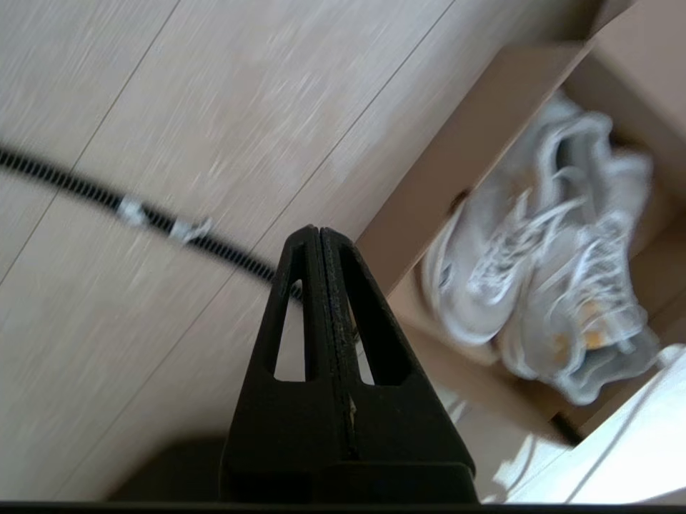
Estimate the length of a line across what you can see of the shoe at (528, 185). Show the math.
True size ≈ 27.2 cm
Opposite edges: (440, 327), (577, 107)
Size in the image = √((577 - 440)² + (327 - 107)²) = 259 px
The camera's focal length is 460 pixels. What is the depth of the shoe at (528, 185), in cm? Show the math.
Distance from the camera = focal length × true size / size in the image = 460 × 27.2 / 259 = 48.3 cm
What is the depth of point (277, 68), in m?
0.455
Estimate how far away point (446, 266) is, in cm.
52.3
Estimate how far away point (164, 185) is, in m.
0.492
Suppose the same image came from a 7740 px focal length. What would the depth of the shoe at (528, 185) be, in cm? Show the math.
Distance from the camera = focal length × true size / size in the image = 7740 × 27.2 / 259 = 812.8 cm
